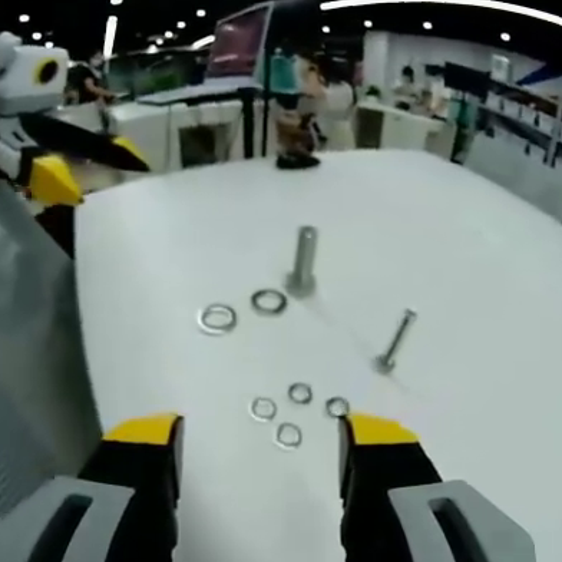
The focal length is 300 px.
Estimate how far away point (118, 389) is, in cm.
20.4
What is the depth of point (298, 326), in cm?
26.0
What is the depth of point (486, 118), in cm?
209.3
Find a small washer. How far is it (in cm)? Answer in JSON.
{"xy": [268, 300], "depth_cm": 28.5}
